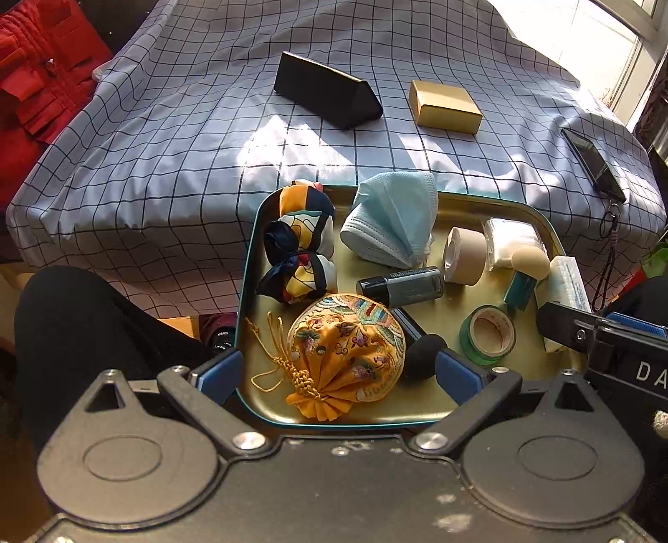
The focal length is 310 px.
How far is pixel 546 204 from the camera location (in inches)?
12.15

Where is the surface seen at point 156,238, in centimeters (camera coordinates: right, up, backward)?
(-20.2, 4.1, -29.9)

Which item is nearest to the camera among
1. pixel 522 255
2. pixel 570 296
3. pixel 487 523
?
pixel 487 523

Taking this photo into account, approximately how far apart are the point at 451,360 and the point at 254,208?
0.774 ft

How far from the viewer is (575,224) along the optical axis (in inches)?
12.45

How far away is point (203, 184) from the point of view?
292mm

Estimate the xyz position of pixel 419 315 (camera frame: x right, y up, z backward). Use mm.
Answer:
(63, -32, -245)

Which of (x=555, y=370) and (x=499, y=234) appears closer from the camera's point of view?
(x=555, y=370)

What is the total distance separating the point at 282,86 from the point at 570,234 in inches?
17.61

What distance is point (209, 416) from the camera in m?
0.067

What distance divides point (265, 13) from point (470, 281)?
0.646 meters

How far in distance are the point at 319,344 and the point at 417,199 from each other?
143 millimetres

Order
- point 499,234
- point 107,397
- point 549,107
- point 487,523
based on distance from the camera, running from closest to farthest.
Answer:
point 487,523, point 107,397, point 499,234, point 549,107

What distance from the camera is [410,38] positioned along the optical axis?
0.476 meters

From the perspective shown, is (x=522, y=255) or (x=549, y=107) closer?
(x=522, y=255)

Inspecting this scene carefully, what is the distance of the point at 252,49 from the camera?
1.507ft

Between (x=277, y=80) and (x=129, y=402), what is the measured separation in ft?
1.489

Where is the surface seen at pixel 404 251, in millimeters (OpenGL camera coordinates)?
(54, 21, -264)

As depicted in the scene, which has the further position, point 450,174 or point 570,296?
point 450,174

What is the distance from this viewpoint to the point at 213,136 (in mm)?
329

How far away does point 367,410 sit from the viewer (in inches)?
8.20

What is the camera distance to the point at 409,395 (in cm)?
21.5

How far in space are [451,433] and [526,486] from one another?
0.077 feet
